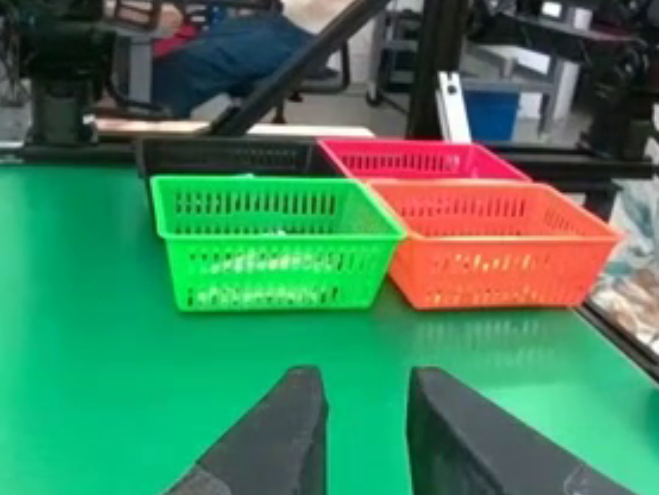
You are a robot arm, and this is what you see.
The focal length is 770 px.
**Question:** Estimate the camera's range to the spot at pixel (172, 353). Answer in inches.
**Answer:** 17 in

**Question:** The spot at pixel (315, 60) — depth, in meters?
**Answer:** 0.77 m

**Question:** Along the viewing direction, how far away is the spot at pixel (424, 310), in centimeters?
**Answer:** 53 cm

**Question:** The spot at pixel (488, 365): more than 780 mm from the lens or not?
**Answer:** no

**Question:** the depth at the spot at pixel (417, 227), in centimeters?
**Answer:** 61 cm

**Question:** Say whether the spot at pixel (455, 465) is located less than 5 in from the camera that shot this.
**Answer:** yes

